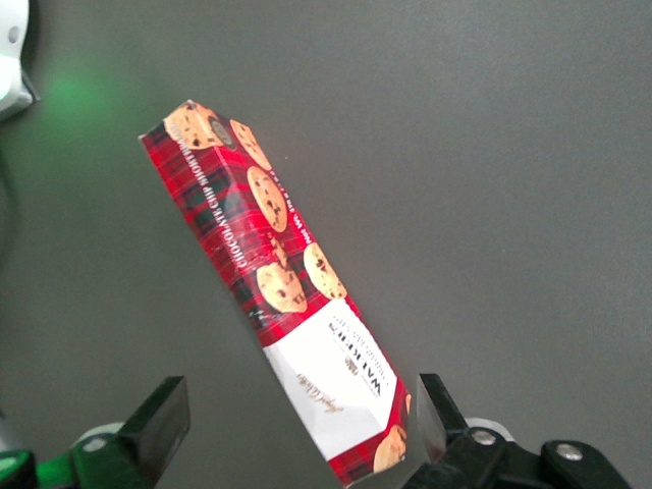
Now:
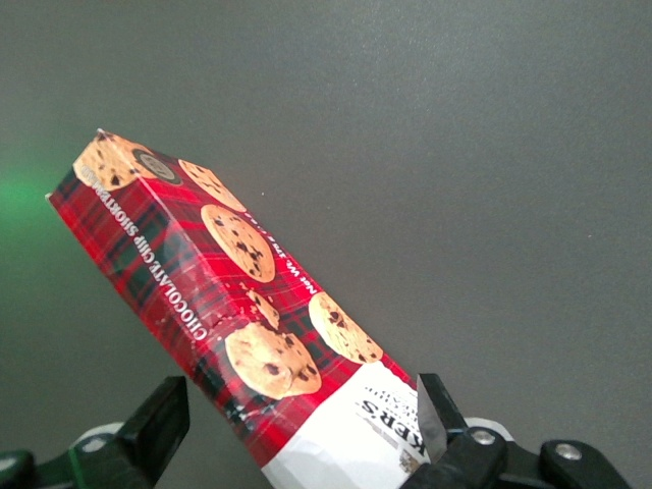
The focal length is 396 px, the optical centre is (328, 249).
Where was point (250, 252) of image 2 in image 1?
[274, 208]
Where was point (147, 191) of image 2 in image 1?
[218, 157]
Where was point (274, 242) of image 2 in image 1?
[288, 199]
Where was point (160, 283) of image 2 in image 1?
[219, 224]
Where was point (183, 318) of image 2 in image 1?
[232, 251]
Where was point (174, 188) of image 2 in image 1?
[232, 153]
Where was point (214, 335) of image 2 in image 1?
[250, 266]
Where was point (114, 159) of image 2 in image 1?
[197, 127]
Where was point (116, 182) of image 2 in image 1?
[196, 144]
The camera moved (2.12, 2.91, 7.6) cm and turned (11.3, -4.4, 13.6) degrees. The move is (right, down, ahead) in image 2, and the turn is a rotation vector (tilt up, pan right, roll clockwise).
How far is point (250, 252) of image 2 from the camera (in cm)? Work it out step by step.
Same point in image 1: (274, 208)
Lens distortion: small
Without the rotation = (274, 208) rotated by (-11.3, 4.4, -13.6) degrees = (306, 296)
Disparity in x = 306 - 250 = 56 px
Pixels from centre = 306 - 328 = -22 px
Depth = (focal length · move right - pixels from centre · move ahead) / disparity = (396 · 2.12 - (-22) · 7.6) / 56 = (839.52 - (-167.2)) / 56 = 1006.72 / 56 = 18.0 cm
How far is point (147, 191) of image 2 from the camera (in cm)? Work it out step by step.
Same point in image 1: (218, 157)
Lens distortion: small
Without the rotation = (218, 157) rotated by (-11.3, 4.4, -13.6) degrees = (243, 261)
Disparity in x = 243 - 147 = 96 px
Pixels from centre = 243 - 328 = -85 px
Depth = (focal length · move right - pixels from centre · move ahead) / disparity = (396 · 2.12 - (-85) · 7.6) / 96 = (839.52 - (-646)) / 96 = 1485.52 / 96 = 15.5 cm
